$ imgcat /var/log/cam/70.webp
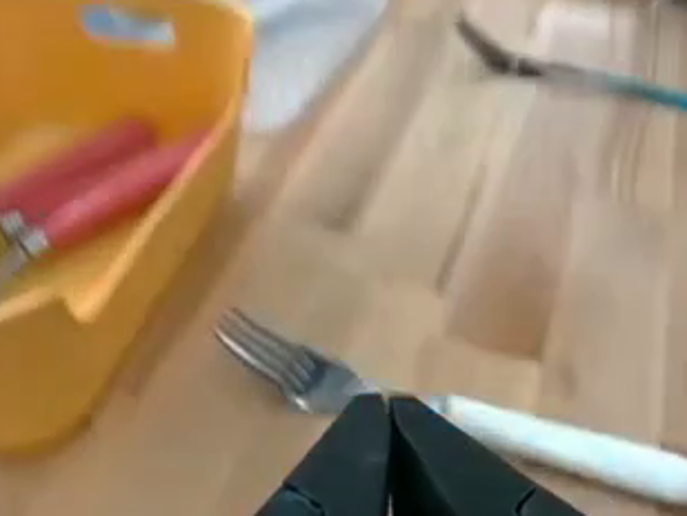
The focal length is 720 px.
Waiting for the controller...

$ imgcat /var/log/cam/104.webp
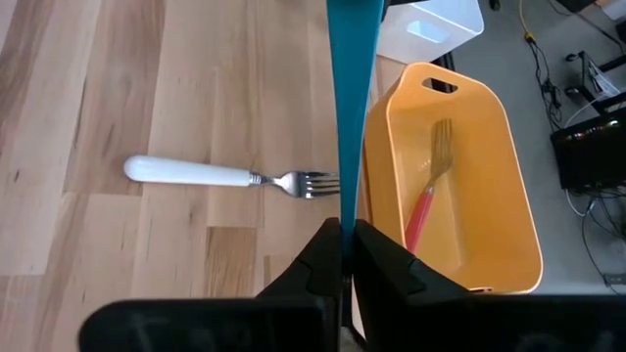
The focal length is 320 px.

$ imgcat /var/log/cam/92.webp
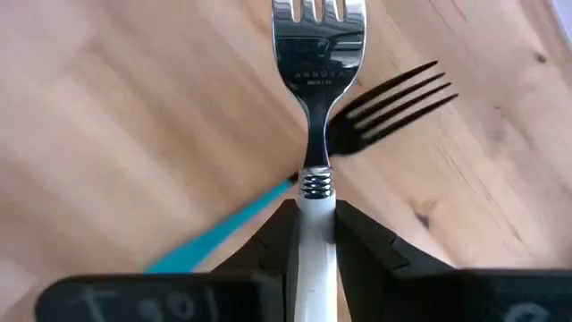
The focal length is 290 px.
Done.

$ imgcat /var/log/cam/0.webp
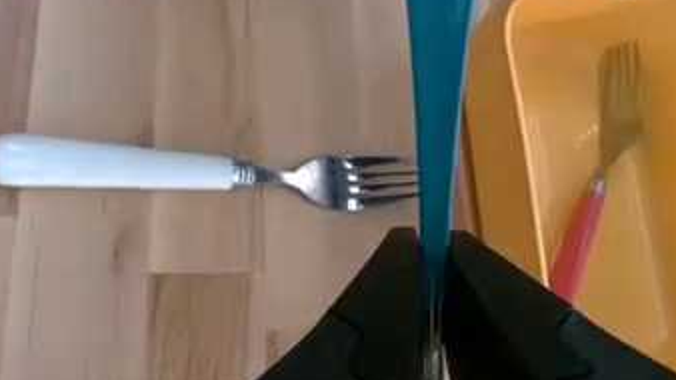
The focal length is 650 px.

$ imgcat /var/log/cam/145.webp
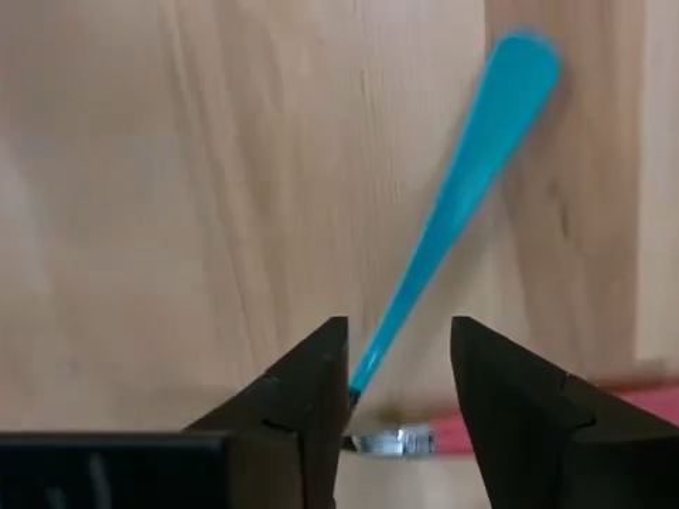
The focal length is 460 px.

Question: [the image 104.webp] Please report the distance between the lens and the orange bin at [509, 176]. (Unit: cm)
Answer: 31.2 cm

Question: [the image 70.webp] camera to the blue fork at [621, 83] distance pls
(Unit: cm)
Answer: 42.7 cm

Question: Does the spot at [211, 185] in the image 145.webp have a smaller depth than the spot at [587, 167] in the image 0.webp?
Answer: Yes

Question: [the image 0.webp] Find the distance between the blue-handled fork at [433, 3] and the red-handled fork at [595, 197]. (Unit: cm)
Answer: 27.7 cm

